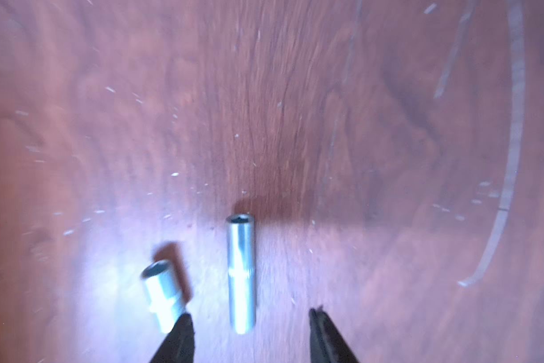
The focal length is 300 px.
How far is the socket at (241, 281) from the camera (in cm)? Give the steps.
Real size ≈ 5.2 cm
Edge pixels: (240, 214), (242, 334)
Apparent size = √((242 - 240)² + (334 - 214)²) = 120 px
Distance from the camera = focal length · real size / apparent size = 300 · 5.2 / 120 = 13.0 cm
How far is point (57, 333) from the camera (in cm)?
14.0
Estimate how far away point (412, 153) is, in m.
0.122
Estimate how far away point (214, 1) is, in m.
0.113
